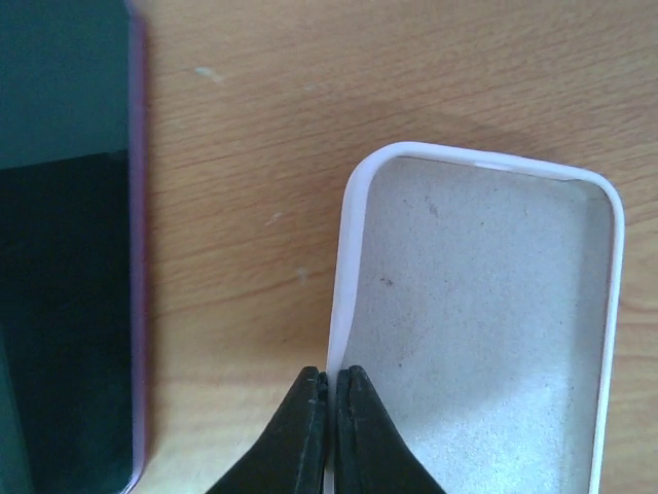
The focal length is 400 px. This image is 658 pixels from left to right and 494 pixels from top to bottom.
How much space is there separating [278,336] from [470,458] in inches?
2.48

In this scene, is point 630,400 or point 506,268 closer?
point 506,268

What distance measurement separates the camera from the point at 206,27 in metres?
0.119

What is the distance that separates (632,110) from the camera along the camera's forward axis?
0.123 m

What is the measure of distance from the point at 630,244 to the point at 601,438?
5.9 centimetres

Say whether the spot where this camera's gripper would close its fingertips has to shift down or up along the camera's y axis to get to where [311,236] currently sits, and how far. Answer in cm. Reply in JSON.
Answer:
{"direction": "up", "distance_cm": 3.5}

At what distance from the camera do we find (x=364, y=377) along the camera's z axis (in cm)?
8.5

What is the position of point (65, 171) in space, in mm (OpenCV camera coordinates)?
(-74, -21, 112)

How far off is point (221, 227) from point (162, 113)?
3.8 cm

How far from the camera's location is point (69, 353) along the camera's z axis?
11.2 centimetres

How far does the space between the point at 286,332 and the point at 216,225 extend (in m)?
0.039

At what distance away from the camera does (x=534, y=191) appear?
10.6 cm

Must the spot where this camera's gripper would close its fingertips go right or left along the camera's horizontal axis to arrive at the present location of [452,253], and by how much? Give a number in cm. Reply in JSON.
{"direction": "right", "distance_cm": 3.0}

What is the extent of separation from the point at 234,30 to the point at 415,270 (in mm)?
89

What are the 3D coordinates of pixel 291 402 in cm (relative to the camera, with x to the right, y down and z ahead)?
(-0.7, 2.8, 7.2)

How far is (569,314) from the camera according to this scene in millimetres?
106

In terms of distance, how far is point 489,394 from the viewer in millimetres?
106

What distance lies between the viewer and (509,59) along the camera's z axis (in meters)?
0.122

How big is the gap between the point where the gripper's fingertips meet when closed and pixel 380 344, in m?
0.015

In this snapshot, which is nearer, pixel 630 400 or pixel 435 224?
pixel 435 224

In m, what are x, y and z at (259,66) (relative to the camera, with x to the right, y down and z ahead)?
(-0.021, -0.054, 0.120)

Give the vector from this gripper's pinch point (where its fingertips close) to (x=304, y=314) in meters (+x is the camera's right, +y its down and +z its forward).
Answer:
(-0.009, -0.012, 0.026)

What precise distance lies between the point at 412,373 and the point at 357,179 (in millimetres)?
51

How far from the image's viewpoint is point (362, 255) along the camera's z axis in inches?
3.99
